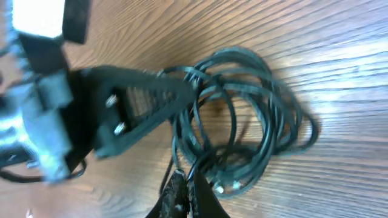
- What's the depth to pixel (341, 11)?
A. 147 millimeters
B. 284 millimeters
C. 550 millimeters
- A.
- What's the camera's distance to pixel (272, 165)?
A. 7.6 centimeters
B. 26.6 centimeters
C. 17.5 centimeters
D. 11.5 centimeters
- C.
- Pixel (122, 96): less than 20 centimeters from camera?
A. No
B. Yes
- B.
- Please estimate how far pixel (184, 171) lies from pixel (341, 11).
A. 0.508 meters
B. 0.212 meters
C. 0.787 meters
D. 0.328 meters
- B.
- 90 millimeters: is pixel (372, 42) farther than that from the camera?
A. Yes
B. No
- A.
